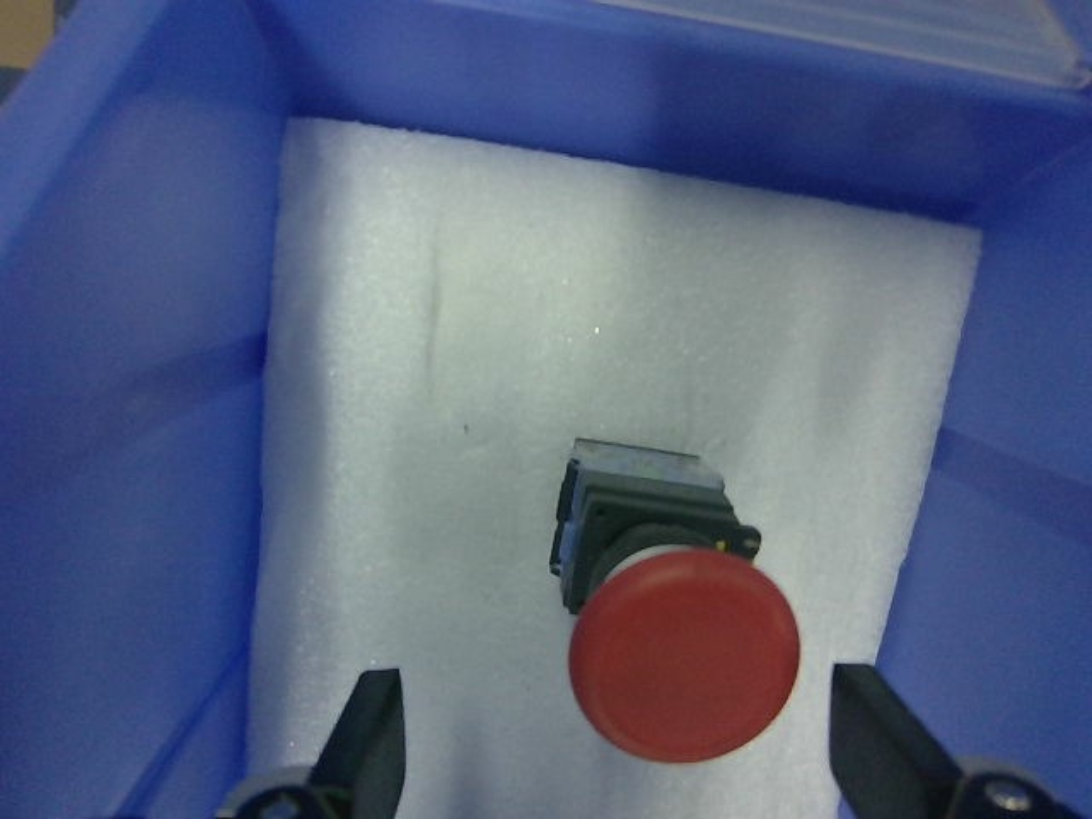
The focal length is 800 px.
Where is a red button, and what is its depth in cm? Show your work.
Position in the image: (685, 649)
Opposite edges: (581, 708), (787, 605)
Size in pixels = sqrt((787 - 581)^2 + (708 - 605)^2) = 230 px
Physical size ≈ 3.8 cm
Depth = focal length * physical size / size in pixels = 800 * 3.8 / 230 = 13.2 cm
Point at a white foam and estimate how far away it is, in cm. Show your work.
Position in the image: (487, 306)
Opposite edges: (265, 451), (901, 556)
Size in pixels = sqrt((901 - 265)^2 + (556 - 451)^2) = 645 px
Physical size ≈ 17.4 cm
Depth = focal length * physical size / size in pixels = 800 * 17.4 / 645 = 21.6 cm
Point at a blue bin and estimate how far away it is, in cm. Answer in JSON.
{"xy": [142, 132], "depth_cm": 13.1}
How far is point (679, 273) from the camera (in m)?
0.20
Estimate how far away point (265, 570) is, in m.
0.22
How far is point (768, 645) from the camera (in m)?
0.13
